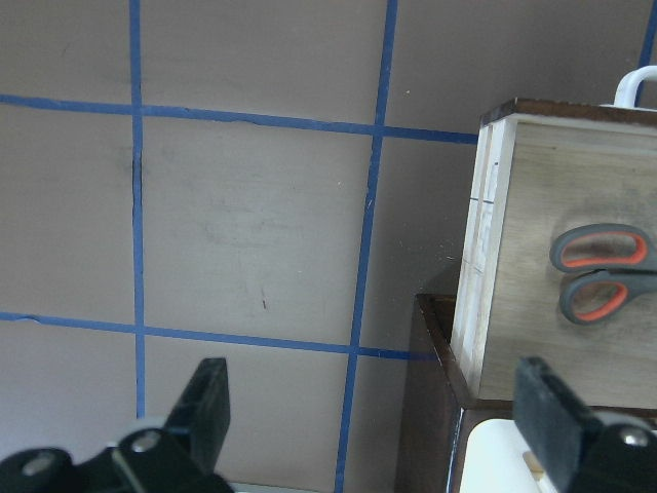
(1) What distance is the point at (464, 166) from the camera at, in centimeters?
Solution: 47.4
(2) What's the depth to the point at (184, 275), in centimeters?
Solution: 51.2
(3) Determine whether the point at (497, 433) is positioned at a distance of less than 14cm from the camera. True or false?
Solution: False
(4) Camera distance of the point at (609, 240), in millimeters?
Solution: 368
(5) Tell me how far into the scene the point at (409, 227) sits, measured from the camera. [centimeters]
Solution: 49.1
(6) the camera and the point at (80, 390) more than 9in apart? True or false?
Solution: True
